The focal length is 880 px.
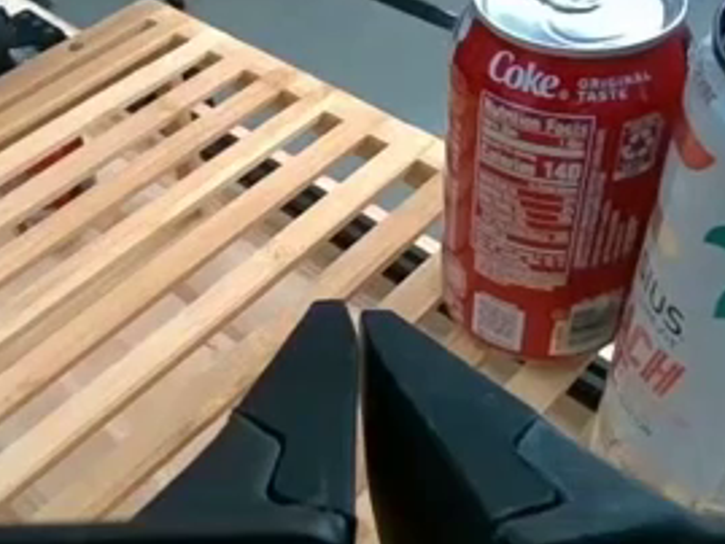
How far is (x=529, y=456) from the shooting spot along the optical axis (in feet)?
0.231

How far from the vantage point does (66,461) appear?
294 millimetres

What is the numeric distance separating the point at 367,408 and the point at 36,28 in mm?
725

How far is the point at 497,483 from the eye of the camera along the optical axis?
66 millimetres

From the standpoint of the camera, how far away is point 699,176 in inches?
6.32

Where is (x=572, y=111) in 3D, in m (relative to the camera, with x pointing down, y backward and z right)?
(-0.042, -0.227, 0.054)

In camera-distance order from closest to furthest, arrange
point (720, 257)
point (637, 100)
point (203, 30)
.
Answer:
point (720, 257)
point (637, 100)
point (203, 30)

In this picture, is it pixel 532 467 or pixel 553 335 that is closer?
pixel 532 467

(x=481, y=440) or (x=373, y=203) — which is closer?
(x=481, y=440)

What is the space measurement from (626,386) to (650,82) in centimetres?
7.6

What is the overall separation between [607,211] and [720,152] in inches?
3.96

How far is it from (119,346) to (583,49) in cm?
20.5

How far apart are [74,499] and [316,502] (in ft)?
0.774

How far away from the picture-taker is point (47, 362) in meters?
0.307

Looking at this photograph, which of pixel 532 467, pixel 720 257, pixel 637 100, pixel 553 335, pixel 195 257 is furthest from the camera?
pixel 195 257

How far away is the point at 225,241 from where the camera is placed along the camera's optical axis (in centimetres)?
34.3

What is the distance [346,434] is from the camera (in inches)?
2.85

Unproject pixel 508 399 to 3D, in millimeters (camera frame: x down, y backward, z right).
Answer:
(11, -80, 13)

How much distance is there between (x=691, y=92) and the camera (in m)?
0.160

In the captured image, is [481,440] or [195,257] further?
[195,257]

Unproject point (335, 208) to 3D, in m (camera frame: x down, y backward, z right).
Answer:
(-0.026, -0.356, -0.012)

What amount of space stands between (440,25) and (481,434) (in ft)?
7.345

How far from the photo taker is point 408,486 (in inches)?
3.23
